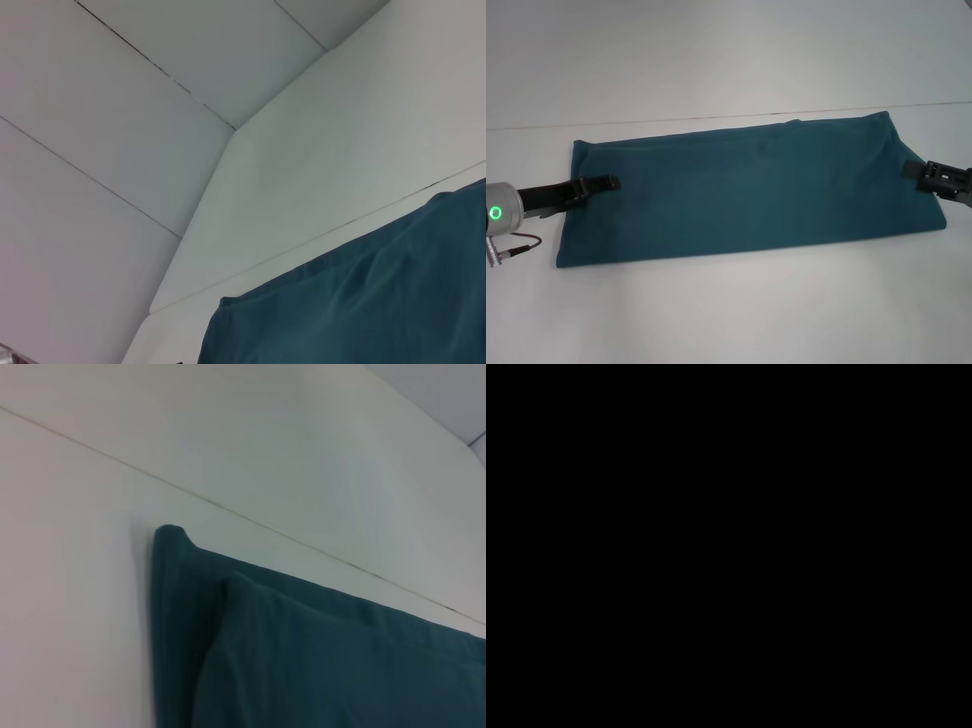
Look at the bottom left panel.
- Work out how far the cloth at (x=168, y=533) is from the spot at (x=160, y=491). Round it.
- 4 cm
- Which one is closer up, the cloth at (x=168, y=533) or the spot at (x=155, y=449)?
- the cloth at (x=168, y=533)
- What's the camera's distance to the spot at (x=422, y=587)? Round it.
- 46 cm
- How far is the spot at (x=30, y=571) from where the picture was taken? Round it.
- 21 cm
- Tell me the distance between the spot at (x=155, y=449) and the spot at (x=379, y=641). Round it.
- 22 cm
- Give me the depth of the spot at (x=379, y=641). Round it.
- 35 cm
